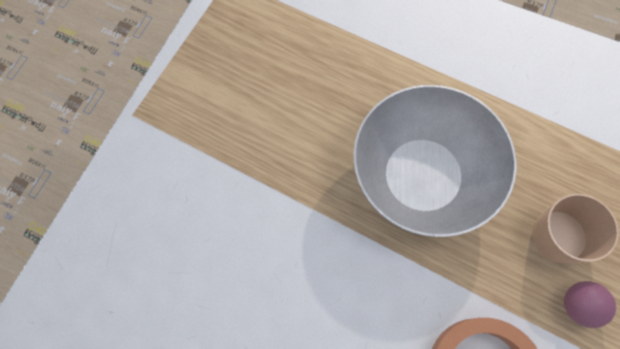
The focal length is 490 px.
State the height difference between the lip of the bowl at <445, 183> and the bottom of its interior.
roughly 55 millimeters

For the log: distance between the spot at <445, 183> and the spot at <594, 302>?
roughly 172 millimeters

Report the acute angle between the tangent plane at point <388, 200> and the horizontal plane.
roughly 45 deg

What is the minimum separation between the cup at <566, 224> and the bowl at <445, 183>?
roughly 43 millimeters

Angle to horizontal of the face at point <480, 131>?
roughly 58 deg

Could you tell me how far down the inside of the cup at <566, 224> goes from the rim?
roughly 47 millimeters

